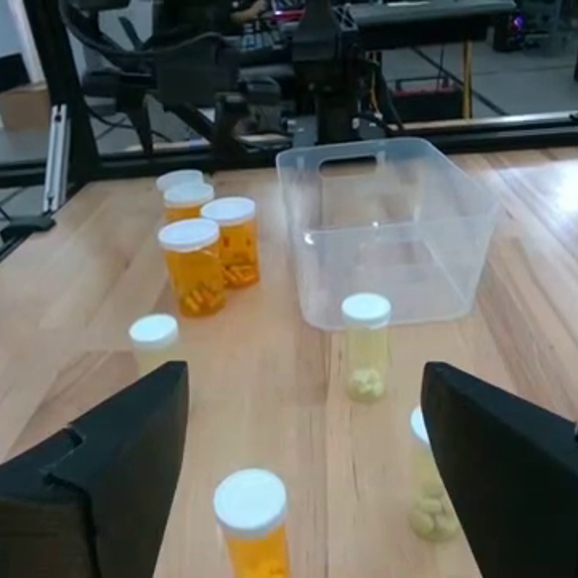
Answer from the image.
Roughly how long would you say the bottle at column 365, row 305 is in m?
0.063
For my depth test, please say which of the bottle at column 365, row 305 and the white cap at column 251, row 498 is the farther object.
bottle
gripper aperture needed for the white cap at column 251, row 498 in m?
0.024
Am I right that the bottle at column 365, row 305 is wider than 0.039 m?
no
